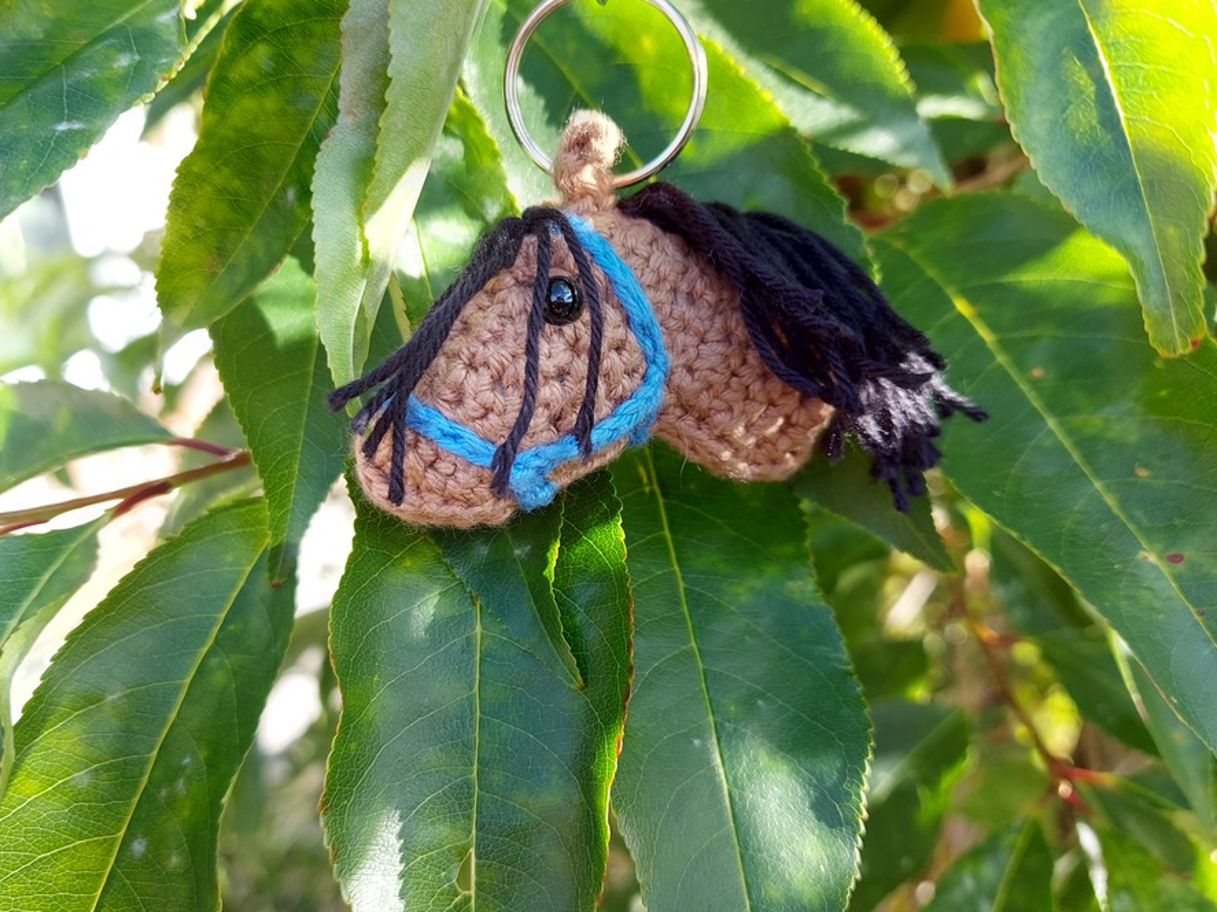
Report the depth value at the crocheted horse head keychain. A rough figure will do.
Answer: Around 9 inches
